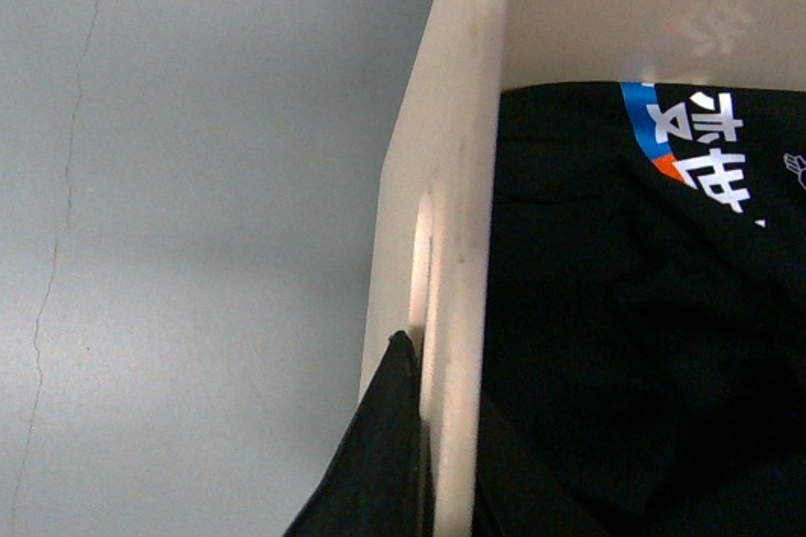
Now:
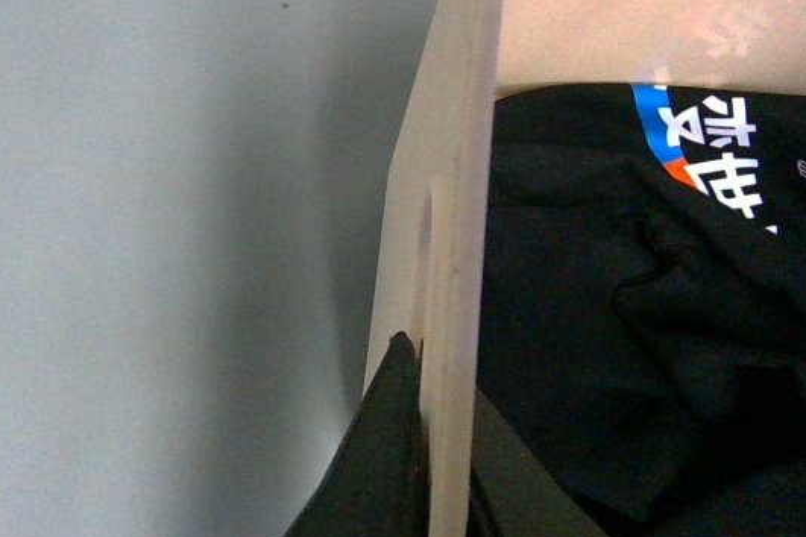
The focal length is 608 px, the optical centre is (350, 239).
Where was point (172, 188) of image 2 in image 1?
[135, 149]
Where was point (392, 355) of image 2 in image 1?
on the gripper
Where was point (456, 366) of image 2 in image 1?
moved
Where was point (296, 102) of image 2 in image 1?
[271, 52]
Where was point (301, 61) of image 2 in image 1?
[275, 7]
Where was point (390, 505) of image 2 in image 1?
on the gripper
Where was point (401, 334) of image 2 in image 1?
on the gripper
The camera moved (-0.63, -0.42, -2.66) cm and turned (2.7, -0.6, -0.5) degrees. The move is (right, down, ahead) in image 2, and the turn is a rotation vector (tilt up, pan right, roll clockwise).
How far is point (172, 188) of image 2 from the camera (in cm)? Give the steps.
In image 1: (135, 149)
Lens distortion: small
Without the rotation = (135, 149) rotated by (-2.7, 0.6, 0.5) degrees = (144, 177)
Parallax in x = 144 - 172 = -28 px
Pixels from centre = 144 - 350 = -206 px
Depth = (focal length * move right - pixels from centre * move ahead) / parallax = (608 * (-0.63) - (-206) * (-2.66)) / (-28) = (-383.04 - 547.96) / (-28) = -931 / (-28) = 33.2 cm
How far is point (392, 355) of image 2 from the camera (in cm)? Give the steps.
In image 1: it moves with the camera, so can't triangulate
Depth by eye ~ 9.0 cm
